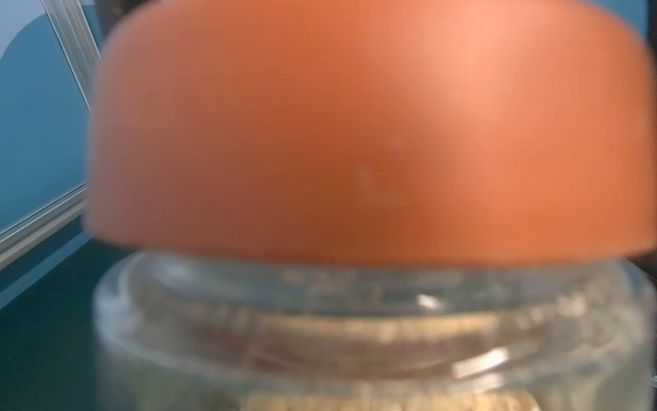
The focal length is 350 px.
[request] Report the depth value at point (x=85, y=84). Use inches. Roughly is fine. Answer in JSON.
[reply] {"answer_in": 23}
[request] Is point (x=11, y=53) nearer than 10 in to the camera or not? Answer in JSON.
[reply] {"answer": false}
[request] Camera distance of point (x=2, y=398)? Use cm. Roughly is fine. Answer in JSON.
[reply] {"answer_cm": 38}
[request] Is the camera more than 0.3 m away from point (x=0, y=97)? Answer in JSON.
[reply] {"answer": true}
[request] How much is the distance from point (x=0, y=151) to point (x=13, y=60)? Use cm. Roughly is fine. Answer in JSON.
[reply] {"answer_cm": 11}
